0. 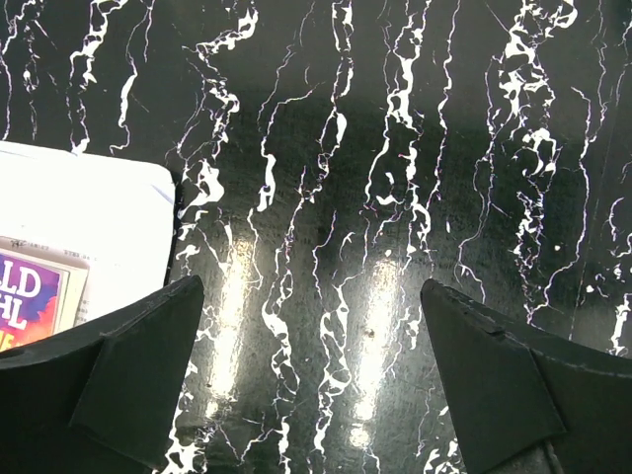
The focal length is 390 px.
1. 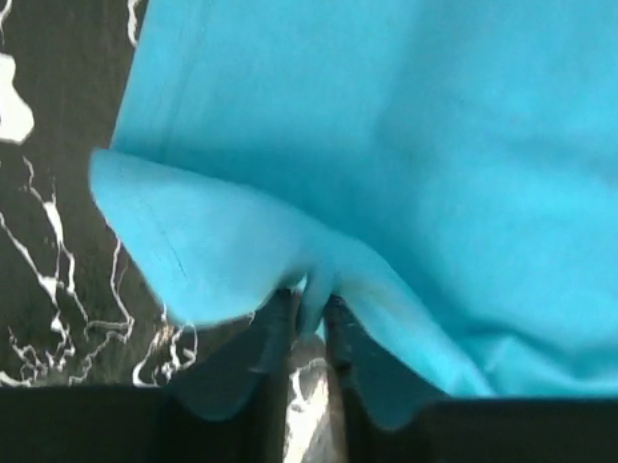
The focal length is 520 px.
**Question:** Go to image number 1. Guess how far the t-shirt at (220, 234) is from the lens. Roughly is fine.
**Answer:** 0.15 meters or so.

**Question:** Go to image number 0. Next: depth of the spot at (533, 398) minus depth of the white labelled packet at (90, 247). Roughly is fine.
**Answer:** Close to -0.27 meters.

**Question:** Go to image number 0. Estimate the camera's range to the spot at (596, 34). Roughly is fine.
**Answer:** It's about 0.34 meters away.

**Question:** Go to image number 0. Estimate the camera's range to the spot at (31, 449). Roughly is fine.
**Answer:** Maybe 0.06 meters.

